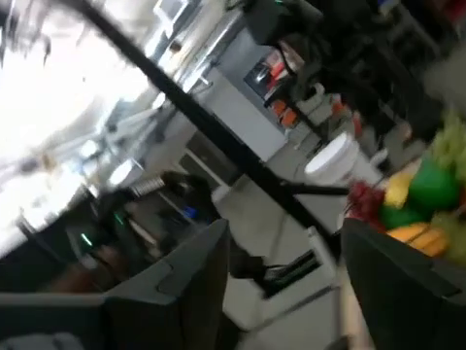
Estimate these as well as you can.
**Which side of the fingers is the produce at (438, 194) on, and how far over? Report lengths in cm. Digits only. Use signs: + is right.**
25.9

**If I'm looking through this camera, how far away is the produce at (438, 194)? Report lengths in cm. Digits only.**
45.8

